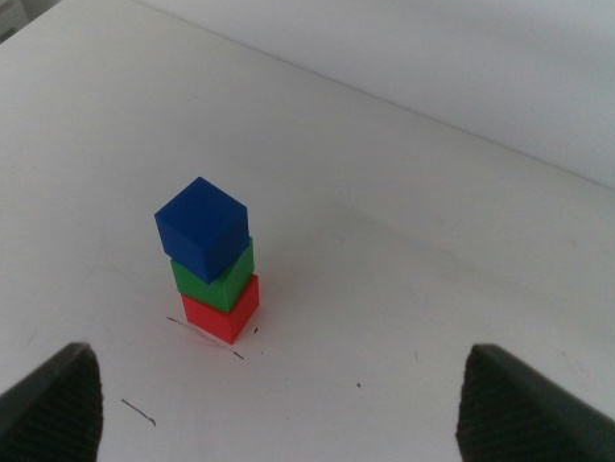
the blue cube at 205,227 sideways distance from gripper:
Left: 0.039m.
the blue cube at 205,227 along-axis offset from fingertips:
0.306m.
